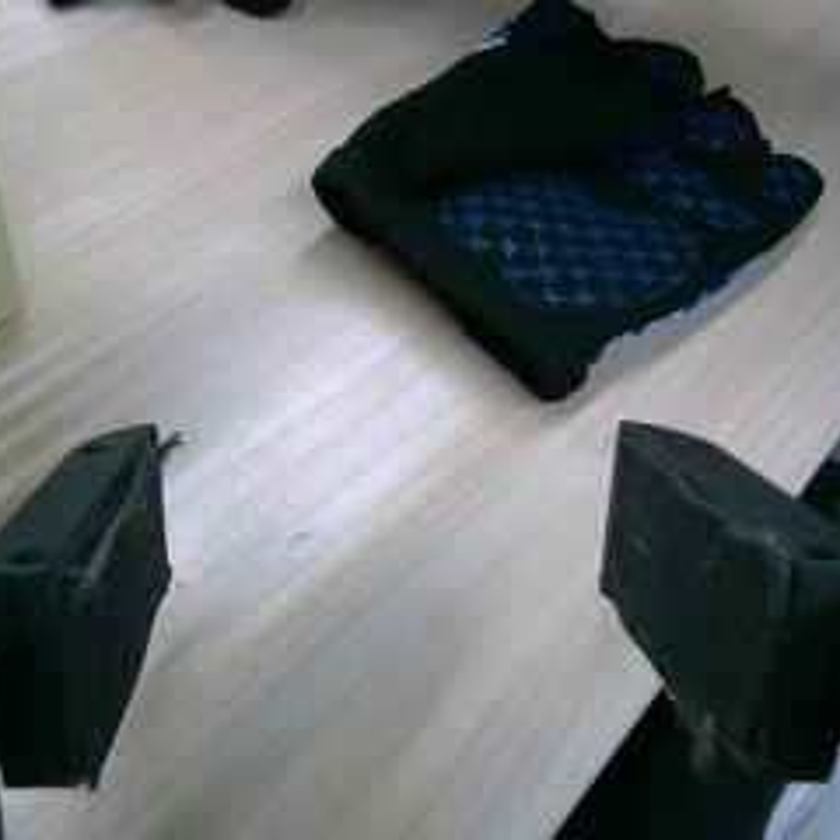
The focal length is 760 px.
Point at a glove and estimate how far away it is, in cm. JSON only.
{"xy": [572, 187], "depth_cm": 16.9}
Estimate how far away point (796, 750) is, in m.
0.066
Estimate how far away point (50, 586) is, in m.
0.063
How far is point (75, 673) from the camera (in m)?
0.065
